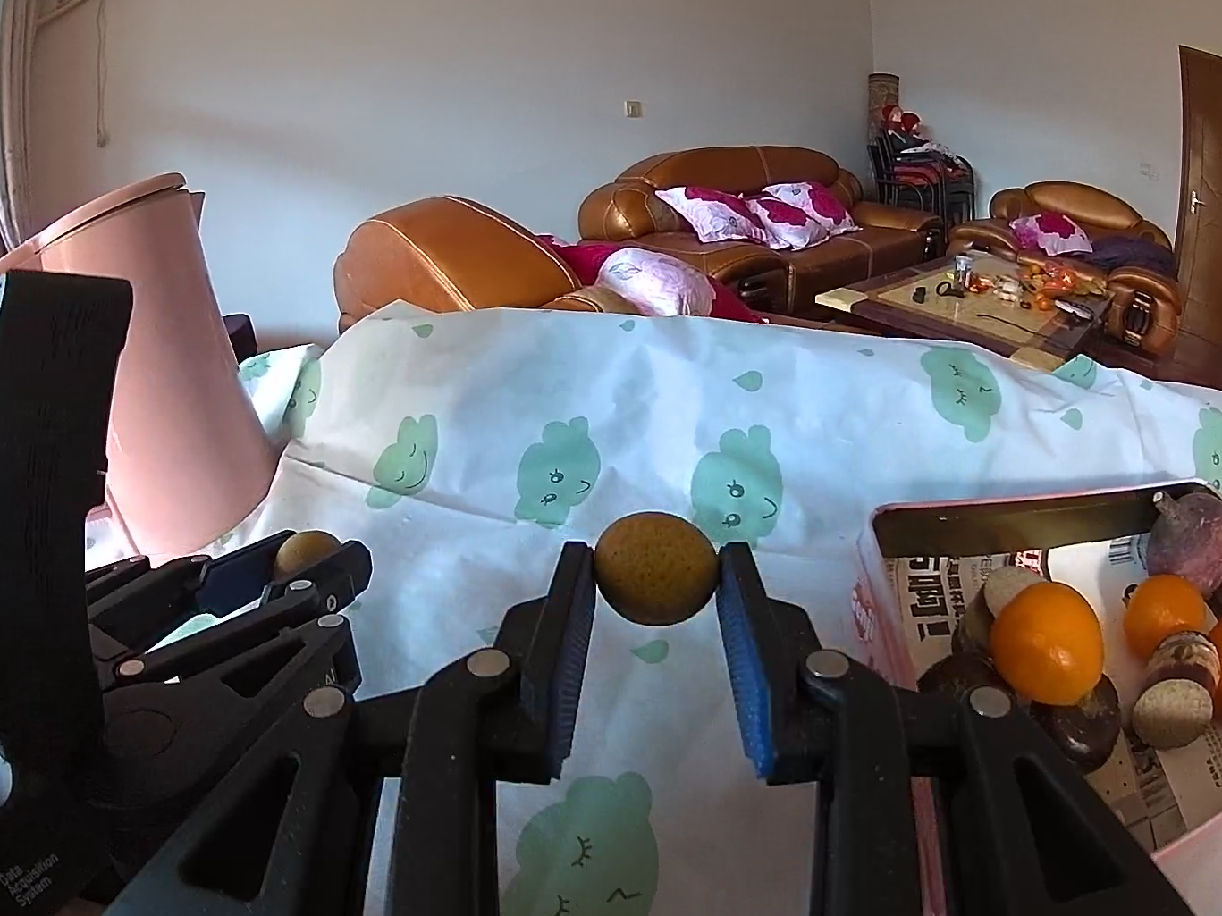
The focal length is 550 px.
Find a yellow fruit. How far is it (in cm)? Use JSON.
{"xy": [656, 580], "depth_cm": 11.0}
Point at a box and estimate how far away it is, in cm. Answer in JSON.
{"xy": [1048, 517], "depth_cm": 18.2}
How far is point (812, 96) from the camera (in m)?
3.272
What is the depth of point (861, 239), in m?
2.683
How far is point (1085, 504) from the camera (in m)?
0.177
